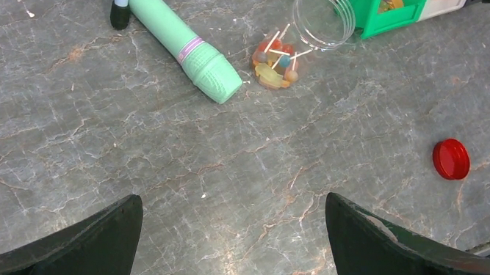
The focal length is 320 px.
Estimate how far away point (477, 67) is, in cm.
56.2
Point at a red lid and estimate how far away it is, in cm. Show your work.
Position in the image: (450, 157)
Edges: (451, 138), (451, 179)
Apparent size = 179 - 138 = 41 px
Physical size ~ 6.2 cm
Depth = focal length * physical size / apparent size = 320 * 6.2 / 41 = 48.4 cm
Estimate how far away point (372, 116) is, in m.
0.453
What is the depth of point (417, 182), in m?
0.461
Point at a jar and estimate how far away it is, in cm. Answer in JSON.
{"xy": [314, 28], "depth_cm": 29.8}
